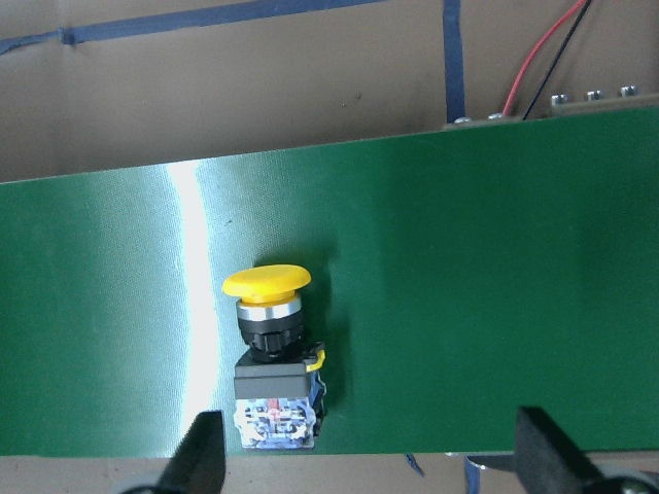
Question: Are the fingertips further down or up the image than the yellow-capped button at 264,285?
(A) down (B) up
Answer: (A)

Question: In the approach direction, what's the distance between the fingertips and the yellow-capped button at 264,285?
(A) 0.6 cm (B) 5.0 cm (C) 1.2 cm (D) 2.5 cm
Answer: (B)

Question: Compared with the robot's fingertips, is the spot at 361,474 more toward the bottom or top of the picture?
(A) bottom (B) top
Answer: (A)

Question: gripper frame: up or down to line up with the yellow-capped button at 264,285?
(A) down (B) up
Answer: (B)

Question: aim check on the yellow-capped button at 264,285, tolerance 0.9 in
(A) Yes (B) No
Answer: (B)

